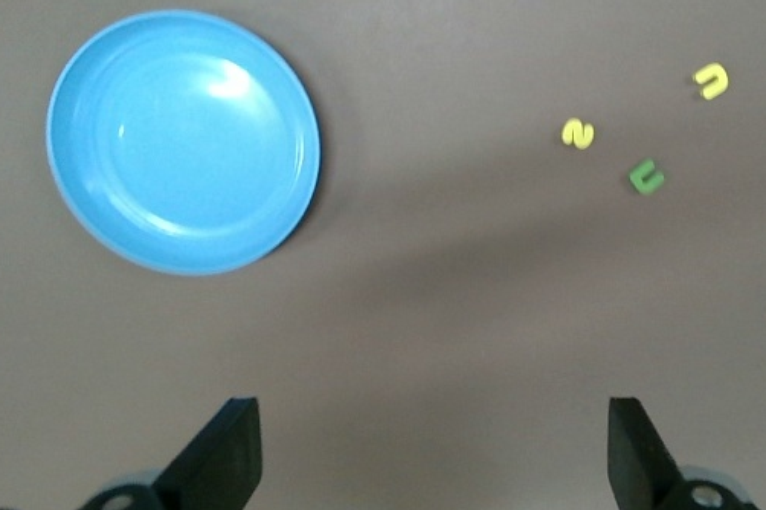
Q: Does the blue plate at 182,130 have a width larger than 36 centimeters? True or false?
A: False.
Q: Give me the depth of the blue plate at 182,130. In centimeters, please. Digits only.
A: 45.6
